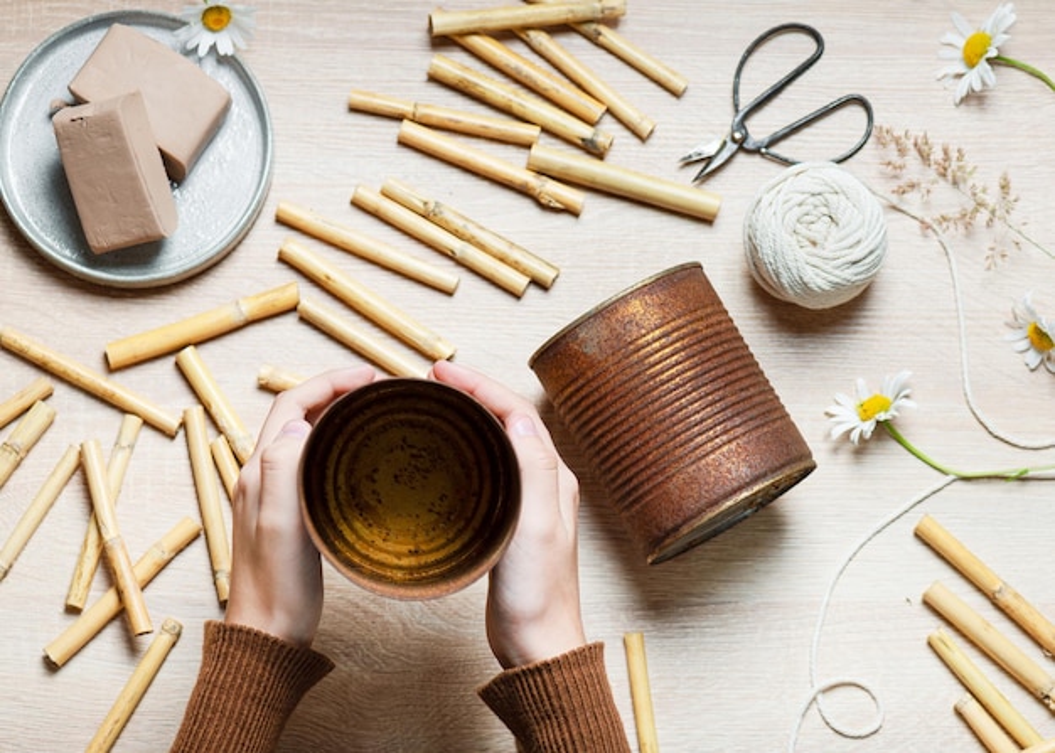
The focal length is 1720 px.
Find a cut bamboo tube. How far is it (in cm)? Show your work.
Location: (113, 539)
Opposite edges: (85, 442), (142, 634)
Size in pixels = √((142 − 85)² + (634 − 442)²) = 200 px
Real size ≈ 9.9 cm
Distance = focal length × real size ÷ size in pixels = 1720 × 9.9 ÷ 200 = 85.1 cm
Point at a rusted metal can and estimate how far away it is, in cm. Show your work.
Location: (671, 411)
Opposite edges: (607, 300), (739, 519)
Size in pixels = √((739 − 607)² + (519 − 300)²) = 256 px
Real size ≈ 12.1 cm
Distance = focal length × real size ÷ size in pixels = 1720 × 12.1 ÷ 256 = 81.3 cm
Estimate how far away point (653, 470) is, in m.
0.81
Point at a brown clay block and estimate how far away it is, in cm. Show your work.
Location: (115, 172)
Opposite edges: (93, 103), (137, 243)
Size in pixels = √((137 − 93)² + (243 − 103)²) = 147 px
Real size ≈ 7.1 cm
Distance = focal length × real size ÷ size in pixels = 1720 × 7.1 ÷ 147 = 83.1 cm
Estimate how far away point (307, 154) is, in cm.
88.7
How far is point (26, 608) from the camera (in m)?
0.86
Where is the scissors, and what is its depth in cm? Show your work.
Location: (744, 113)
Opposite edges: (683, 164), (823, 53)
Size in pixels = √((823 − 683)² + (164 − 53)²) = 179 px
Real size ≈ 9.3 cm
Distance = focal length × real size ÷ size in pixels = 1720 × 9.3 ÷ 179 = 89.4 cm
